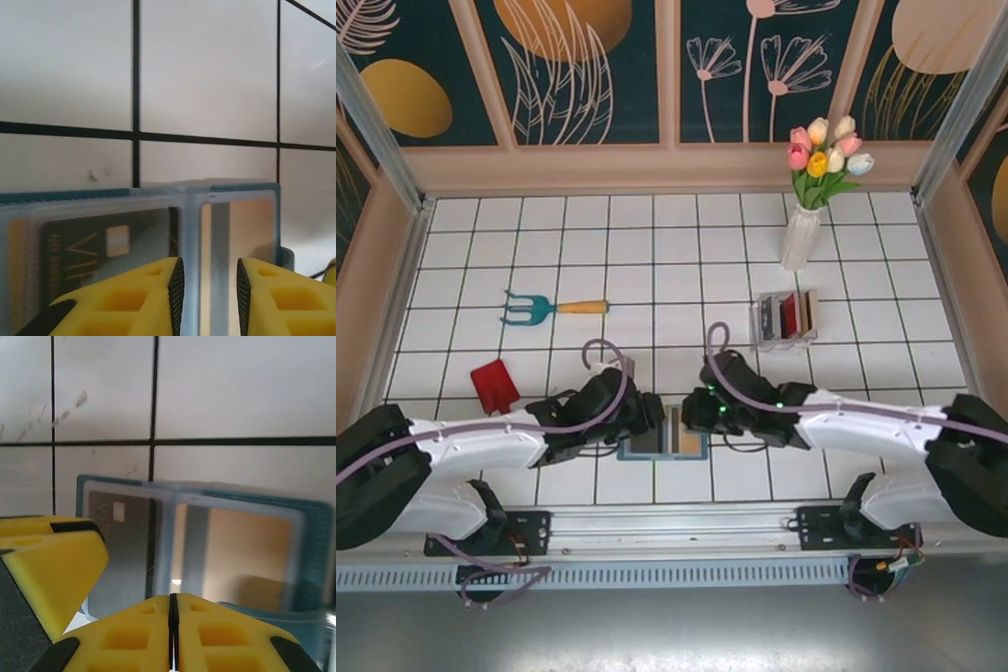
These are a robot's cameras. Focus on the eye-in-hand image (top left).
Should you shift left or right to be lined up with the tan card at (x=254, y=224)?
right
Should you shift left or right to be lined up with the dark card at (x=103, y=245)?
left
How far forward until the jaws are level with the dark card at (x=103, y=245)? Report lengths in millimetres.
14 millimetres
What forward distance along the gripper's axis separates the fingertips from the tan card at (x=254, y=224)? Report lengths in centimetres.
6 centimetres
